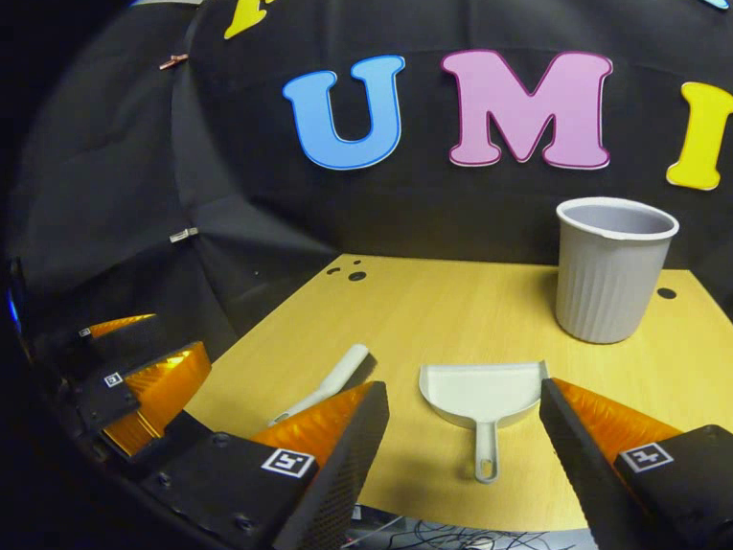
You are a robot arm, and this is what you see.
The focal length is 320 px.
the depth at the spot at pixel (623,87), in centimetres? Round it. 25 cm, roughly.
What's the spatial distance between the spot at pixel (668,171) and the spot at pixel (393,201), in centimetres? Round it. About 51 cm.
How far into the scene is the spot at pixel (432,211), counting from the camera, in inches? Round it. Approximately 21 in.
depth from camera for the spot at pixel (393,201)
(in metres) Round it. Looks like 0.57 m.
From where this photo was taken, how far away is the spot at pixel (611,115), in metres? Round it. I'd say 0.29 m.
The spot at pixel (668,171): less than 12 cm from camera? no
